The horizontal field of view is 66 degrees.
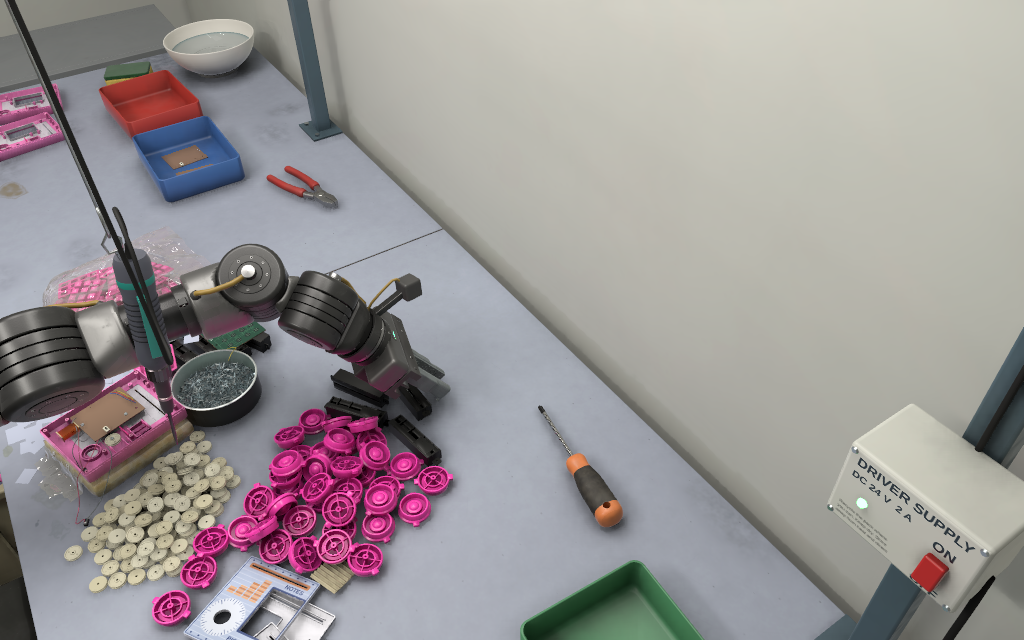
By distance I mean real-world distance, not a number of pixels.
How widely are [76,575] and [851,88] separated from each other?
92.5cm

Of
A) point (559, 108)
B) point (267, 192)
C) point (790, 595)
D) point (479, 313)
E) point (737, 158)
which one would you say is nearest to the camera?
point (737, 158)

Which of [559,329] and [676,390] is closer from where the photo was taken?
[676,390]

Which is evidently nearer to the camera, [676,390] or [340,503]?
[340,503]

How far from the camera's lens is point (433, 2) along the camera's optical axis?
1151mm

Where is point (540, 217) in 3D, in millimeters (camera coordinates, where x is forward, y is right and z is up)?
(1129, 40, 146)

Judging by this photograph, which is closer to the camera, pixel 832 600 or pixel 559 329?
pixel 832 600

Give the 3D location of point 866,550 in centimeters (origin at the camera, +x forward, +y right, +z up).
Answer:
(81.9, 36.5, -23.7)

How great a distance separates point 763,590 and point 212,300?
67.6cm

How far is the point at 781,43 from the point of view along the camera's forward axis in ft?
2.18

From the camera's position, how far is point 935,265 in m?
0.62

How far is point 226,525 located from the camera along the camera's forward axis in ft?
3.06

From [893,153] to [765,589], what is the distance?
0.49 m

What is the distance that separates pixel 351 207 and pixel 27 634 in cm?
111.7

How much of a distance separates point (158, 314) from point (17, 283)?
67.7cm

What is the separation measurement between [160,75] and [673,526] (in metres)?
1.49

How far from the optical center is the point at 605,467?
98.6 centimetres

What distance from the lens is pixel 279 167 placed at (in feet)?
5.02

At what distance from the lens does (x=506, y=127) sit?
1112 millimetres

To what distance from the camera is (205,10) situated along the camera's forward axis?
2.37m

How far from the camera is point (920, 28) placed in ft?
1.84

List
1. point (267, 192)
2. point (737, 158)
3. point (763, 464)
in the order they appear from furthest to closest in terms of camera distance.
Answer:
point (267, 192) > point (763, 464) > point (737, 158)

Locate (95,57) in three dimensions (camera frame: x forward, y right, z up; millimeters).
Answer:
(1949, -1021, 643)
